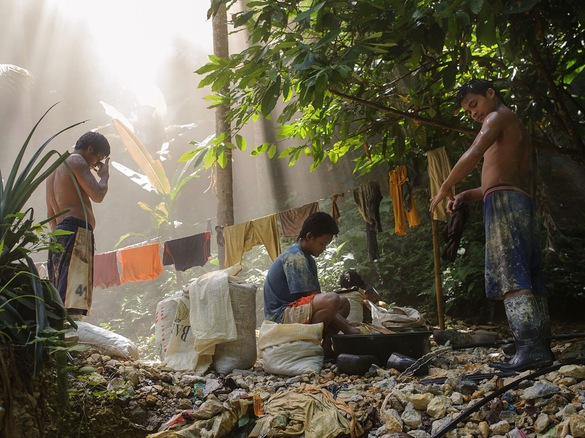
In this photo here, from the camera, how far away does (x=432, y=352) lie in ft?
9.44

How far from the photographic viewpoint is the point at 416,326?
11.9 ft

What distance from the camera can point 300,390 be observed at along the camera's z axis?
99.6 inches

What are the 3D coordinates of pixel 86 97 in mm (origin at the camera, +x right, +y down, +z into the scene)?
(-11617, -6864, 22131)

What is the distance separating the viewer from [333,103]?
14.9 feet

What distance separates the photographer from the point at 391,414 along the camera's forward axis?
2.17 m

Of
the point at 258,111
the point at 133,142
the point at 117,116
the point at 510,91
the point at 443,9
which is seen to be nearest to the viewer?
the point at 443,9

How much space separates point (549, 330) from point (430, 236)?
546cm

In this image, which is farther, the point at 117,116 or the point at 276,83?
the point at 117,116

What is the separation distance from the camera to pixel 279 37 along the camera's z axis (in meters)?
3.30

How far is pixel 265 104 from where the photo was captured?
2628 mm

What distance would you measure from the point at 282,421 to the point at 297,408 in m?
0.12

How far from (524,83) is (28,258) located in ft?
15.8

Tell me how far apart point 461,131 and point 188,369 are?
11.1 feet

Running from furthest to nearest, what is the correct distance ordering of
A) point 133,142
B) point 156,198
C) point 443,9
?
point 156,198, point 133,142, point 443,9

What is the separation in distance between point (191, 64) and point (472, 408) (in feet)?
70.9

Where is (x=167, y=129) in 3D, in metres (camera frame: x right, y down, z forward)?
(-6.07, -4.32, 19.10)

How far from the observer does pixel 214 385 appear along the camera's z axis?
8.99 feet

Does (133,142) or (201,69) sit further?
(133,142)

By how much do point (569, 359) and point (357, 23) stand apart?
2.64 metres

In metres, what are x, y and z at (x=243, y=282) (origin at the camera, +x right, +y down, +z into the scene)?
(-0.46, 0.59, 3.68)

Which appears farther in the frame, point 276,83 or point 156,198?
point 156,198

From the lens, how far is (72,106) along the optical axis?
21.6 meters
